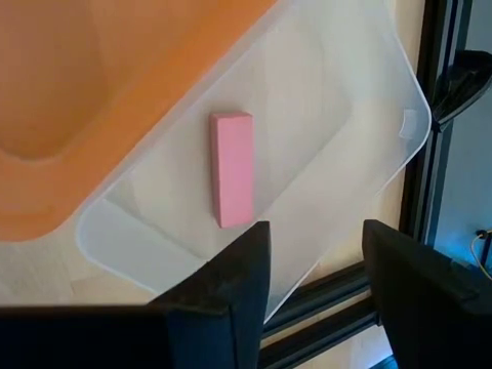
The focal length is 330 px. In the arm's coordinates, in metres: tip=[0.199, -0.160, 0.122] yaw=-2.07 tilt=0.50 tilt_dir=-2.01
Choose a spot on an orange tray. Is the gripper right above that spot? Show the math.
Orange tray: pixel (76, 68)
Spot straight below the gripper: (203, 154)
Offset right in the picture: about -0.063 m
Offset up in the picture: about 0.053 m
Picture right, in the arm's axes = (cos(yaw), sin(yaw)) = (cos(-2.07), sin(-2.07)) = (-0.479, -0.878)
Picture up, in the arm's axes = (-sin(yaw), cos(yaw)) = (0.878, -0.479)
Move = offset right * picture right + offset up * picture up = -0.063 * (-0.479, -0.878) + 0.053 * (0.878, -0.479) = (0.077, 0.030) m
New position = tip + move = (0.199, -0.160) + (0.077, 0.030) = (0.276, -0.130) m
Length of the move = sqrt(0.077^2 + 0.030^2) = 0.083 m
Lined up (within 0.02 m)? 0.083 >= 0.02, so no
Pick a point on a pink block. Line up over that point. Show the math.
Pink block: pixel (232, 126)
Spot straight below the gripper: (203, 154)
Offset right in the picture: about 0.015 m
Offset up in the picture: about 0.019 m
Picture right, in the arm's axes = (cos(yaw), sin(yaw)) = (cos(-2.07), sin(-2.07)) = (-0.479, -0.878)
Picture up, in the arm's axes = (-sin(yaw), cos(yaw)) = (0.878, -0.479)
Move = offset right * picture right + offset up * picture up = 0.015 * (-0.479, -0.878) + 0.019 * (0.878, -0.479) = (0.009, -0.022) m
New position = tip + move = (0.199, -0.160) + (0.009, -0.022) = (0.208, -0.182) m
Length of the move = sqrt(0.009^2 + (-0.022)^2) = 0.024 m
Lined up before moving (within 0.02 m)? 0.024 >= 0.02, so no
